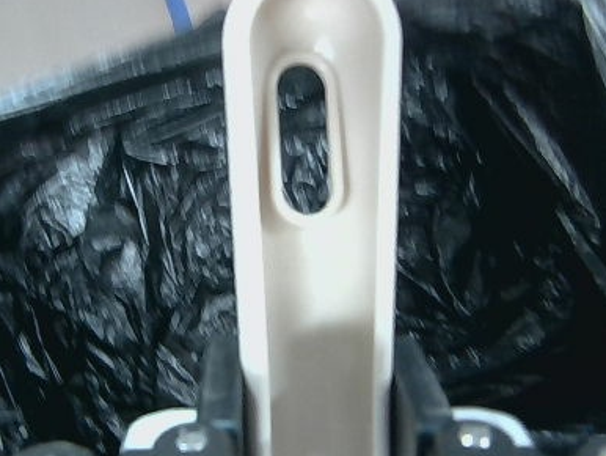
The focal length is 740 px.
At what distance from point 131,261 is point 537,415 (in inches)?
8.51

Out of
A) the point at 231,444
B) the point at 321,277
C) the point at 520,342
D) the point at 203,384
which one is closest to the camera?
the point at 231,444

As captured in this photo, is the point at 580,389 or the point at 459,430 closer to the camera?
the point at 459,430

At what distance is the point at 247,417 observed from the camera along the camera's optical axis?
143 millimetres

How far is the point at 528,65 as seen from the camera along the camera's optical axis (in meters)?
0.33

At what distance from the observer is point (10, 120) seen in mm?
328

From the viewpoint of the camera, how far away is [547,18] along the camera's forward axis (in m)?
0.31

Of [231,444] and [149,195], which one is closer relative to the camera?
[231,444]

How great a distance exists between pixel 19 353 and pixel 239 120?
278 mm

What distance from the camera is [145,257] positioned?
0.37 meters

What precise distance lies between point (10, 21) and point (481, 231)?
26.9 centimetres

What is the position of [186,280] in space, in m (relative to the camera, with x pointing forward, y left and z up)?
(0.375, 0.060, -0.027)

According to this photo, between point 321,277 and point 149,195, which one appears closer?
point 321,277

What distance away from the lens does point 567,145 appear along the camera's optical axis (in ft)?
1.13

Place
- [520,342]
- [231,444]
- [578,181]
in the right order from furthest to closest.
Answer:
[520,342] → [578,181] → [231,444]

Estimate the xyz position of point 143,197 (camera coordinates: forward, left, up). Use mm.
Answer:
(367, 81, 15)

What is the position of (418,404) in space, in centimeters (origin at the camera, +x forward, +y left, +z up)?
(12.8, -2.0, -3.0)

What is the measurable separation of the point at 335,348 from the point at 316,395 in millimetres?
11

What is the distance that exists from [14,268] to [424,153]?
0.700 feet

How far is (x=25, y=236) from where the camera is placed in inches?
14.21

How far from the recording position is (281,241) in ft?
0.50

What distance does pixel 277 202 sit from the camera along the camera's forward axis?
0.15m

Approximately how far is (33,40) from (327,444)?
301 mm
